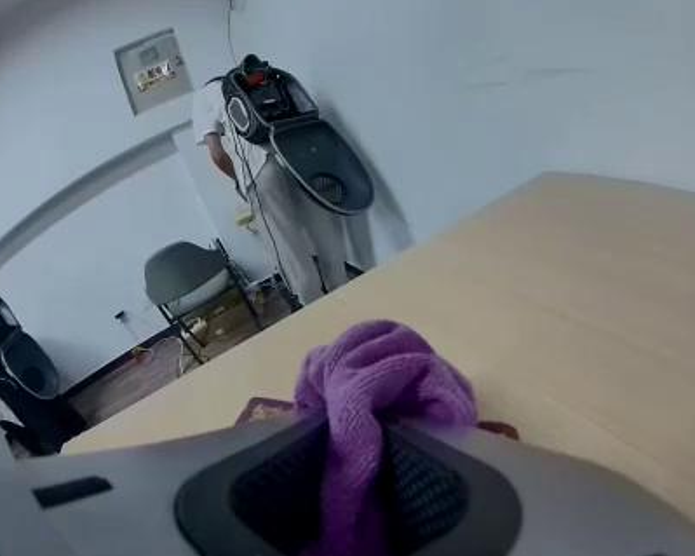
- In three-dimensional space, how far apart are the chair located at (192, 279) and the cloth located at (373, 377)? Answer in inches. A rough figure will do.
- About 57 in
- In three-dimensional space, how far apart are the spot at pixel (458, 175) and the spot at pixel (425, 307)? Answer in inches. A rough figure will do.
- About 27 in
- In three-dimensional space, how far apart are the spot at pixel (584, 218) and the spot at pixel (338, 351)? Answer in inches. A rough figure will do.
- About 16 in
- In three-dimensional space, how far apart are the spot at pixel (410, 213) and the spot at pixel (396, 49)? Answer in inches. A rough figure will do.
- About 25 in
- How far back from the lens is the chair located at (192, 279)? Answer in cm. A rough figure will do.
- About 128 cm
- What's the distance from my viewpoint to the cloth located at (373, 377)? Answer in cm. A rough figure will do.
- About 9 cm
